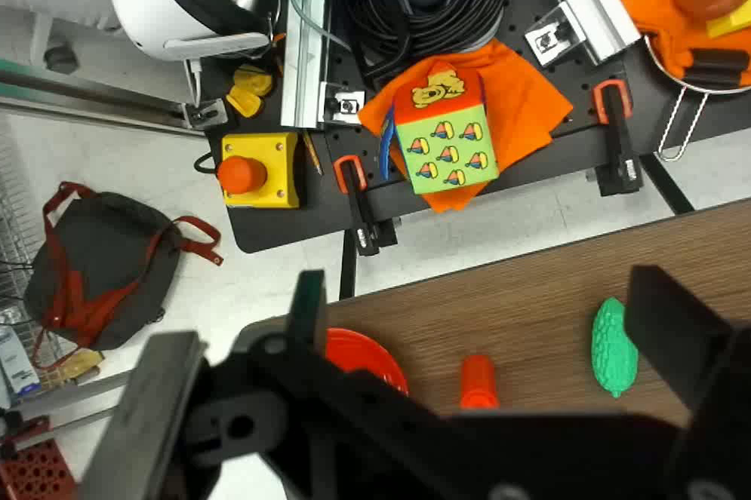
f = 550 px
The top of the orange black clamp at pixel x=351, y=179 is 4.0 centimetres above the work surface.
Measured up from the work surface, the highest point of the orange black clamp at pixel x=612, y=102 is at 2.0 centimetres.
